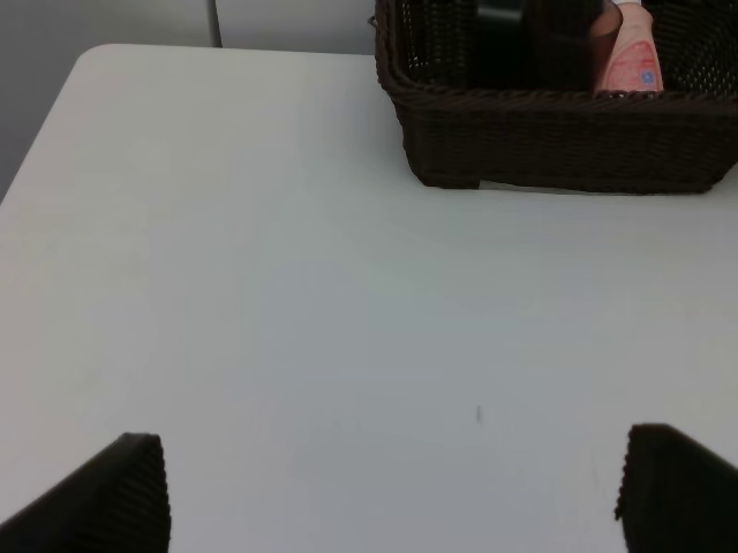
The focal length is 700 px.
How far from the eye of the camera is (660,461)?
10.7 centimetres

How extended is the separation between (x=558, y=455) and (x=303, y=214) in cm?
24.7

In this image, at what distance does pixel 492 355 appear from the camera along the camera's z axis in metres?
0.445

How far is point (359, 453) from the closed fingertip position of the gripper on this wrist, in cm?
28.5

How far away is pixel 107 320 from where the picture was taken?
17.84 inches

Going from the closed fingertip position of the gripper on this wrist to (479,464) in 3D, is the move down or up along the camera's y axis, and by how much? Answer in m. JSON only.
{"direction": "down", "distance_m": 0.074}

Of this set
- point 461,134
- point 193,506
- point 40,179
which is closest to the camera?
point 193,506

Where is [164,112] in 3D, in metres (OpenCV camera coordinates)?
(-0.176, -0.141, 0.588)

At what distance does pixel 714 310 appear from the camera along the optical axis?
0.473 meters

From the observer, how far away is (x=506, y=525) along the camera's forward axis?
0.377 metres

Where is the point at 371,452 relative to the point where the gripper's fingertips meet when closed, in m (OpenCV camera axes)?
(-0.005, 0.068, 0.277)

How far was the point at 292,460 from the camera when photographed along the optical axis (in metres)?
0.397

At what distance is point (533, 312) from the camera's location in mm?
468

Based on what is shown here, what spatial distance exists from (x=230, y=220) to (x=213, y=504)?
0.213 m

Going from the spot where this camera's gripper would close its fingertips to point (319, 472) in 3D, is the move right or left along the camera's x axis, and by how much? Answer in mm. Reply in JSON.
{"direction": "left", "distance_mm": 34}

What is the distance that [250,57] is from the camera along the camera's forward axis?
64.3cm

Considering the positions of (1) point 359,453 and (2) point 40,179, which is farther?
(2) point 40,179

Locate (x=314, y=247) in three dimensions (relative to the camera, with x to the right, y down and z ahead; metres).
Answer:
(-0.043, -0.024, 0.499)

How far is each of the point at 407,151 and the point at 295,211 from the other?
9.6 centimetres

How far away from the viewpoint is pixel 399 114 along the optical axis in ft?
1.619

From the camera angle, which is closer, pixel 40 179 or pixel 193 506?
pixel 193 506

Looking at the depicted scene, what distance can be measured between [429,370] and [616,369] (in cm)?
11.7

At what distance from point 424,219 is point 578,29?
7.31 inches

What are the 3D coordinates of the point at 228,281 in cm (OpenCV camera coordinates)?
(-9.9, 0.0, 47.7)

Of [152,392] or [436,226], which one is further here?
[436,226]

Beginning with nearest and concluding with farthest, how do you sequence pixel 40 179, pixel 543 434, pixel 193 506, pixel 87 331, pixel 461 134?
pixel 193 506 → pixel 543 434 → pixel 87 331 → pixel 461 134 → pixel 40 179

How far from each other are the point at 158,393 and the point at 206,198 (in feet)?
0.546
